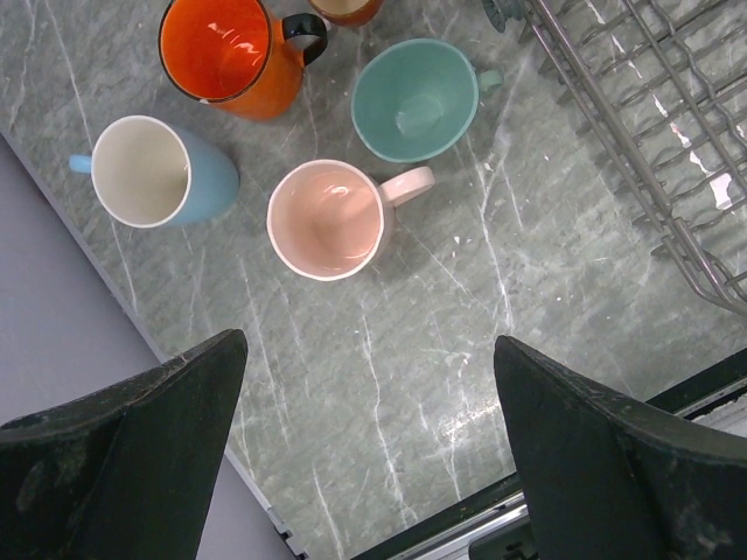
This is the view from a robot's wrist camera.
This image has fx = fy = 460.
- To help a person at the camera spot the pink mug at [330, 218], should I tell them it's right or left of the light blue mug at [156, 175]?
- right
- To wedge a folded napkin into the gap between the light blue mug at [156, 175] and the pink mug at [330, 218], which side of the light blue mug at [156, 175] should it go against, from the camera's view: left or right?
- right
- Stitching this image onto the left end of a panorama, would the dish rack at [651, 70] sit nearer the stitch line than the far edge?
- yes
